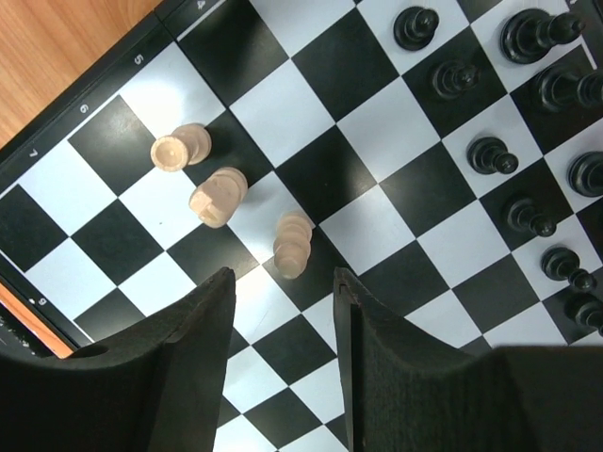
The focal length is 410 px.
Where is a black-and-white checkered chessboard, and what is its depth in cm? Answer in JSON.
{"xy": [282, 71], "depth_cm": 16.1}
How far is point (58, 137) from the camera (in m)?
0.171
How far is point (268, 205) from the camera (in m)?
0.179
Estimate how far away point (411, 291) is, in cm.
19.1
